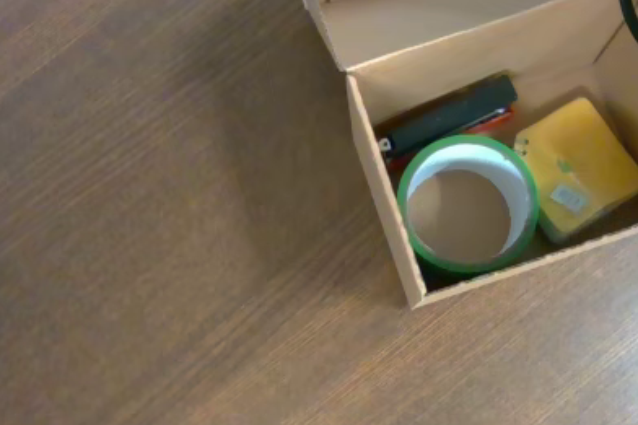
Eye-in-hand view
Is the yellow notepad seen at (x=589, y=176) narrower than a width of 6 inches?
Yes

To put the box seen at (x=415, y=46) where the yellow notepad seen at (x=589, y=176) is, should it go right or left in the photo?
Right

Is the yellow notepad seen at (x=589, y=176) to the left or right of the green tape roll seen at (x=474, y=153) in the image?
Right

